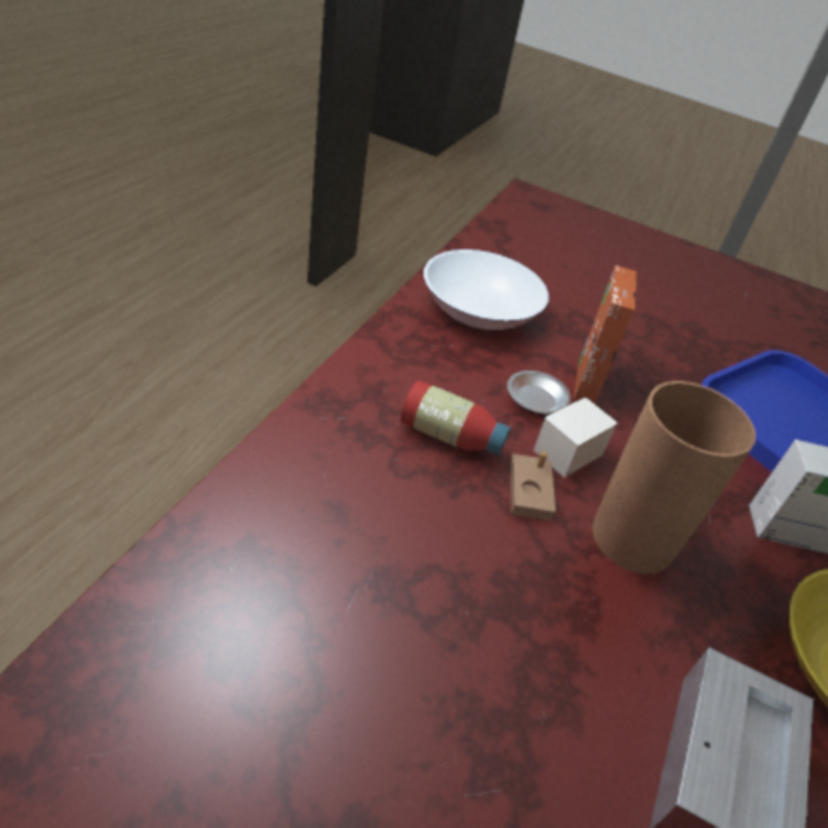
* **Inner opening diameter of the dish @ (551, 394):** 6.5 centimeters
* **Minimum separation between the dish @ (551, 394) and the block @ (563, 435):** 2.1 centimeters
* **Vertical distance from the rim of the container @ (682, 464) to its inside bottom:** 15.2 centimeters
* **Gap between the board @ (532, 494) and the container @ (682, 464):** 3.9 centimeters
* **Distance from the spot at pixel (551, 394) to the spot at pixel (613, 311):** 12.6 centimeters
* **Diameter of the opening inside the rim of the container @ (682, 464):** 8.3 centimeters
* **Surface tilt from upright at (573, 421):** 90 deg
